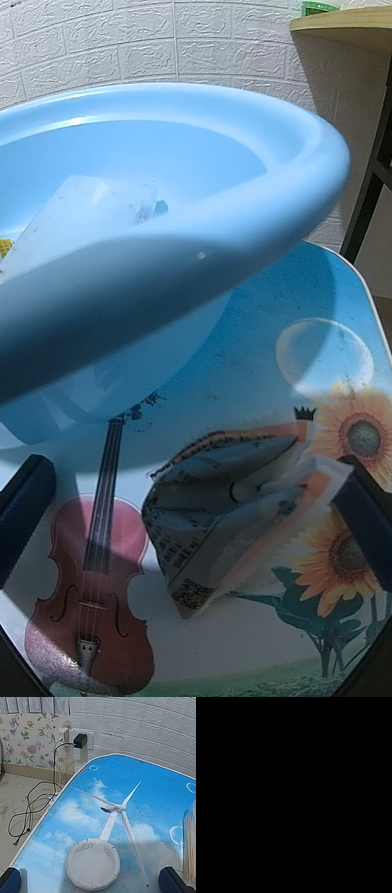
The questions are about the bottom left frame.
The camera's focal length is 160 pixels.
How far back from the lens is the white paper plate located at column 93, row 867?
0.109 metres
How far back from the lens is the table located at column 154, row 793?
0.173 metres
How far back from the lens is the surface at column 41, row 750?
0.844 metres
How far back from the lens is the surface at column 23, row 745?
0.850 metres
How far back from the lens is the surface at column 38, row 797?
0.893 metres
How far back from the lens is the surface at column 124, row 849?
0.124 metres
